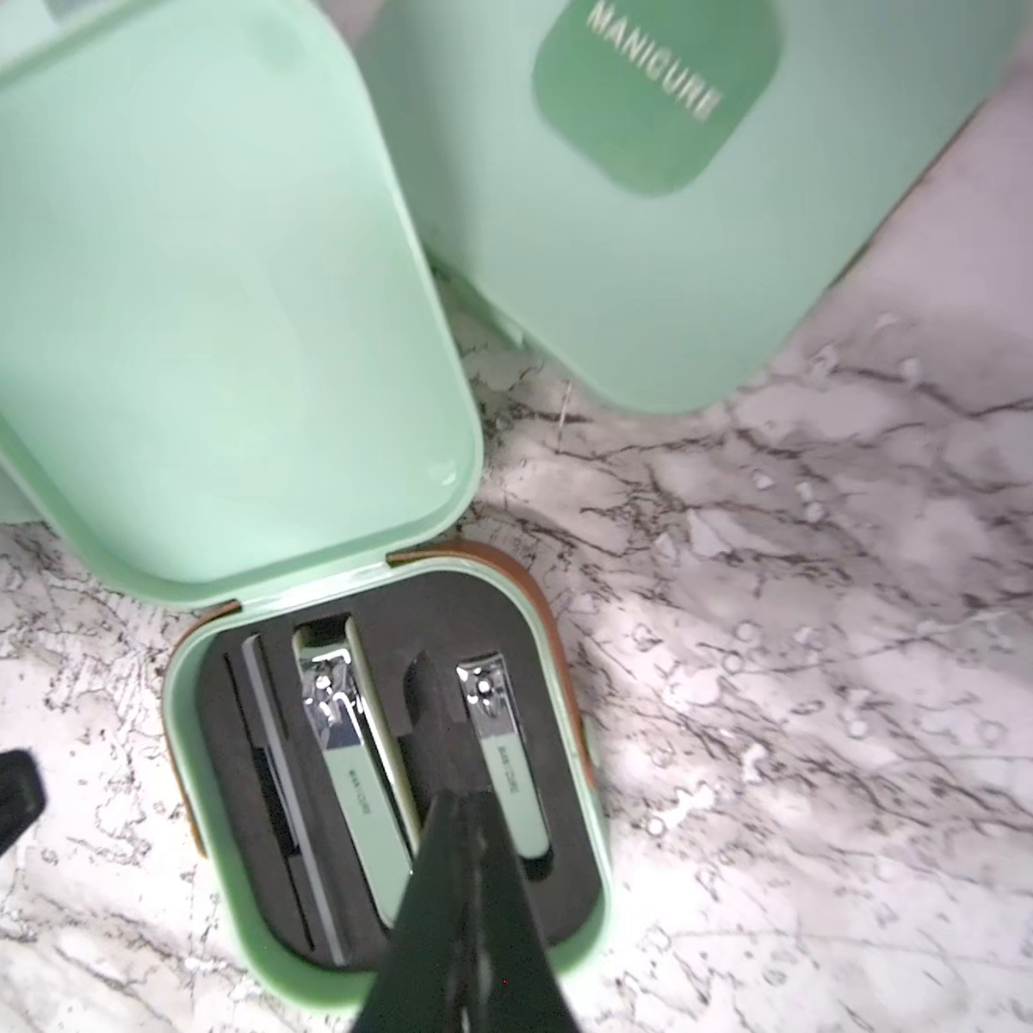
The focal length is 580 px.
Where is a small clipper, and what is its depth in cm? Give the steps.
Location: (485, 683)
Edge pixels: (478, 658), (529, 858)
Span in pixels = √((529 - 478)² + (858 - 658)²) = 206 px
True span ≈ 5.2 cm
Depth = focal length × true span / span in pixels = 580 × 5.2 / 206 = 14.6 cm
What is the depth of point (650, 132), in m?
0.120
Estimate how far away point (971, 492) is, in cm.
13.7
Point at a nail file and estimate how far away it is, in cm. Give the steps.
Location: (250, 647)
Edge pixels: (246, 639), (336, 964)
Span in pixels = √((336 - 246)² + (964 - 639)²) = 337 px
True span ≈ 8.8 cm
Depth = focal length × true span / span in pixels = 580 × 8.8 / 337 = 15.1 cm
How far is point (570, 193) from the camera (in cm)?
12.3
